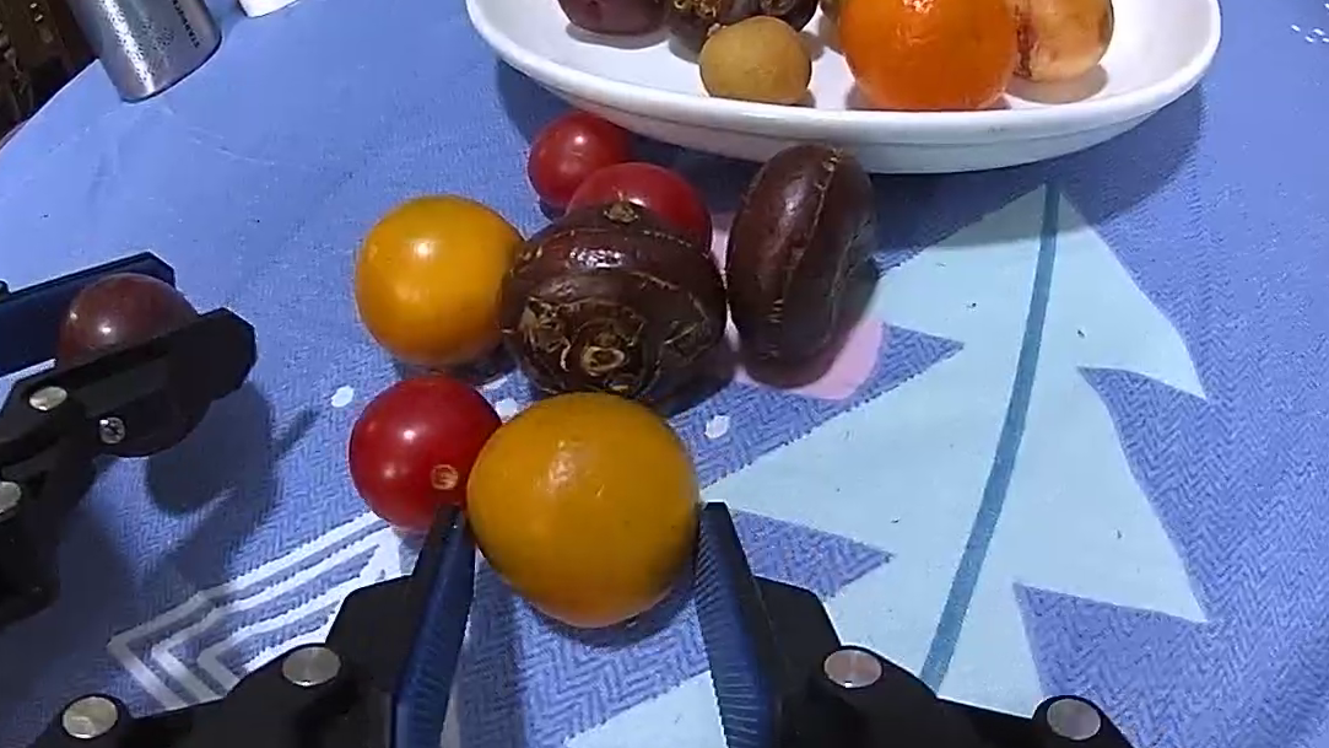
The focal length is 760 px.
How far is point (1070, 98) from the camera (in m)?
0.173
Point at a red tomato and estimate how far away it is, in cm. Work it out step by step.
Location: (422, 450)
Endpoints: (384, 519), (448, 375)
Size in pixels = sqrt((448 - 384)^2 + (519 - 375)^2) = 158 px
True size ≈ 2.9 cm
Distance = focal length * true size / size in pixels = 760 * 2.9 / 158 = 13.9 cm
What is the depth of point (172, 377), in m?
0.131
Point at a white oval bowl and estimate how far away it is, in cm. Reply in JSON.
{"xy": [1171, 36], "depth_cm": 16.3}
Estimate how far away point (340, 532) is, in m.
0.151
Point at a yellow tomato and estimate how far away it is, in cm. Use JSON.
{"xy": [582, 505], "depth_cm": 10.8}
